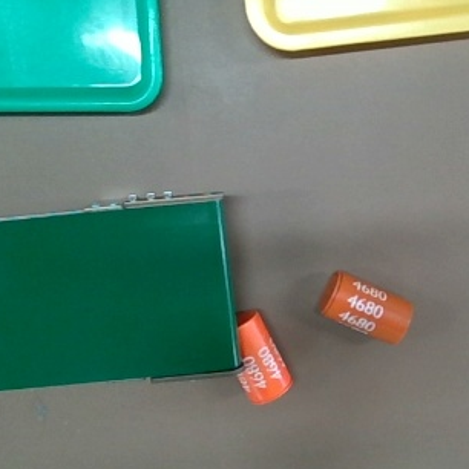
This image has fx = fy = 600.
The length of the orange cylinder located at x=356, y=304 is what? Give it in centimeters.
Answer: 8.6cm
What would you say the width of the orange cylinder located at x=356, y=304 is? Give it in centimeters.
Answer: 4.4cm
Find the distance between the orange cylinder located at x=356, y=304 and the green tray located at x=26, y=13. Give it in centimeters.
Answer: 38.4cm
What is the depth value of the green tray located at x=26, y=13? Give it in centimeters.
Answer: 50.7cm
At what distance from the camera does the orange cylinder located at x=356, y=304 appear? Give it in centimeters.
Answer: 54.7cm
